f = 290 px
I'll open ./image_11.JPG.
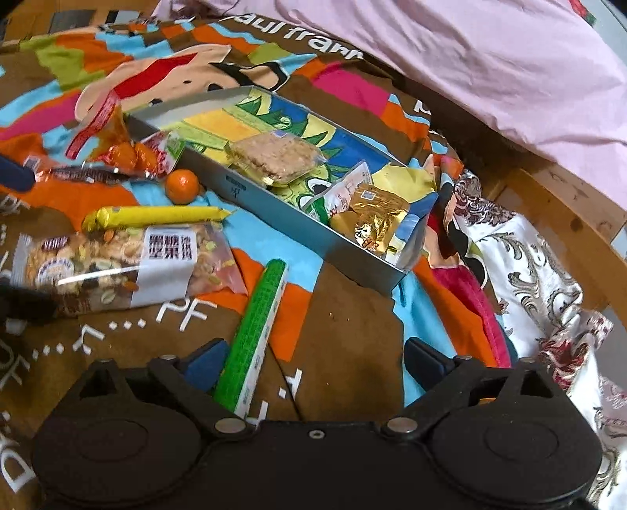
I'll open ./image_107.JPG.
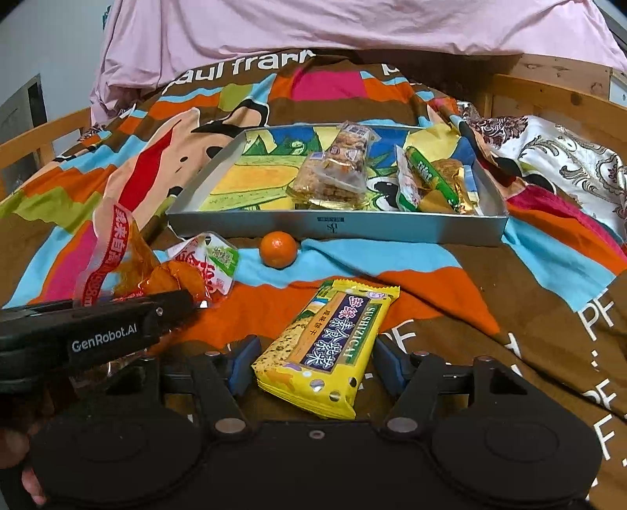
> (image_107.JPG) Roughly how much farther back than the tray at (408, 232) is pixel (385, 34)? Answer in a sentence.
The depth of pixel (385, 34) minus the depth of the tray at (408, 232) comes out to 236 mm.
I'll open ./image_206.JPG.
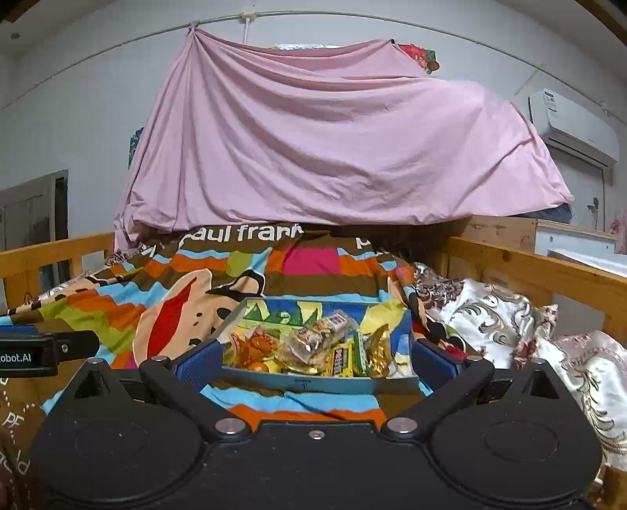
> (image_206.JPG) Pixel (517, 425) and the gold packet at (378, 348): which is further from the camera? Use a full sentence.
Between pixel (517, 425) and the gold packet at (378, 348), the object deeper in the scene is the gold packet at (378, 348).
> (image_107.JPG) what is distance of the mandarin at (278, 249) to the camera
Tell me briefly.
The mandarin at (278, 249) is at a depth of 246 mm.
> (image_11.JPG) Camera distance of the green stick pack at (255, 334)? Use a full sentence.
The camera depth at the green stick pack at (255, 334) is 147 mm.
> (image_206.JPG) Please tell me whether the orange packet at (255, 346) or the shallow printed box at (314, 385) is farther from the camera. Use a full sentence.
Comparing the orange packet at (255, 346) with the shallow printed box at (314, 385), the object at greater depth is the orange packet.
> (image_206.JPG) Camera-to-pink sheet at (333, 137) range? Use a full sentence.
The pink sheet at (333, 137) lies at roughly 826 mm from the camera.
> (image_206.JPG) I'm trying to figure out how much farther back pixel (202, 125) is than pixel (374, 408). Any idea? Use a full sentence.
Subtracting the depth of pixel (374, 408) from that of pixel (202, 125) gives 636 mm.
